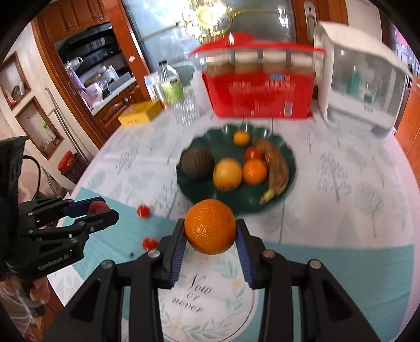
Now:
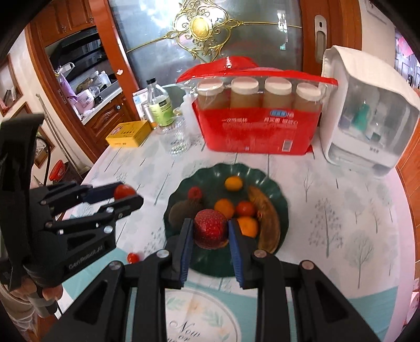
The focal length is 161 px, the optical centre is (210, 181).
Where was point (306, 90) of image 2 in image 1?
[299, 58]
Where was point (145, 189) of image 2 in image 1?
[157, 152]
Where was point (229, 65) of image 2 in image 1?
[231, 41]
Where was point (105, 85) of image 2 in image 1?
[113, 80]
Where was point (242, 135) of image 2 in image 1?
[247, 99]
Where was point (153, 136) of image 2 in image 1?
[164, 113]
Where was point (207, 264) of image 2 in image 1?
hidden
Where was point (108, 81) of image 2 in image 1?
[115, 75]
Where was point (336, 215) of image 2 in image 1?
[341, 165]
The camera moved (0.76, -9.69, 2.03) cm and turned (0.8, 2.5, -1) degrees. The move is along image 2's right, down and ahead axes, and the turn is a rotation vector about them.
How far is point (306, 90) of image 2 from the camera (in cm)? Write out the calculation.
In image 1: (299, 58)
Lens distortion: too large to triangulate
Estimated depth ≈ 23.4 cm
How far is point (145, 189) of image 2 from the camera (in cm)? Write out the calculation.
In image 1: (157, 152)
Lens distortion: too large to triangulate
Estimated depth ≈ 39.6 cm
